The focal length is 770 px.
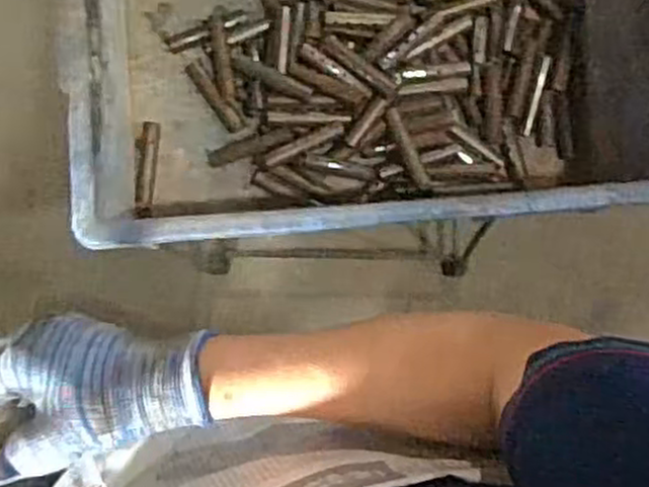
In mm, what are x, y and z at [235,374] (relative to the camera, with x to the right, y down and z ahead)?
(-48, 70, 418)

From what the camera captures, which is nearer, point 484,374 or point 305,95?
point 484,374

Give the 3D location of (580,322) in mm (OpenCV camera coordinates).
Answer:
(479, 147, 1454)

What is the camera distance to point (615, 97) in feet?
2.315

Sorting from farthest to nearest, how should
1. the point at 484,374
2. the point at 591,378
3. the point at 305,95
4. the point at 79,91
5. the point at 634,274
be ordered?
the point at 634,274
the point at 305,95
the point at 79,91
the point at 484,374
the point at 591,378

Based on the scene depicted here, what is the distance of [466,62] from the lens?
734mm

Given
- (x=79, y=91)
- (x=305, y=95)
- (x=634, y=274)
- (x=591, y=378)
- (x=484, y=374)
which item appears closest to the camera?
(x=591, y=378)

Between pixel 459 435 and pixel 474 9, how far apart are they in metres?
0.479

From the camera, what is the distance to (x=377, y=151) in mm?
745

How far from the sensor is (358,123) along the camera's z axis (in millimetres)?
708

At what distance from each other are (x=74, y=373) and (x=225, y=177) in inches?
14.26

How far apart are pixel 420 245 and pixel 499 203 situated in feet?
2.863

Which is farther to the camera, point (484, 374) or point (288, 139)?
point (288, 139)

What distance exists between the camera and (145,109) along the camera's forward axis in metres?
0.745

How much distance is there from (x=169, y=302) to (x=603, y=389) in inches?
46.33

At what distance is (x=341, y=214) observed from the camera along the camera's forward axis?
586 mm

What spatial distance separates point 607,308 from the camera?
144.1cm

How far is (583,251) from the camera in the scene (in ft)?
4.710

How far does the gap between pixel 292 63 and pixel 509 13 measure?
8.35 inches

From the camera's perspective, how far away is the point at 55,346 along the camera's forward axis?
41.1 cm

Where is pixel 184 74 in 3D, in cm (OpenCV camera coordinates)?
(-13.5, -16.4, 74.5)

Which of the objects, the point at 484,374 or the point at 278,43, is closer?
the point at 484,374

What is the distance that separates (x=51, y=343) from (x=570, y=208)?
389 mm
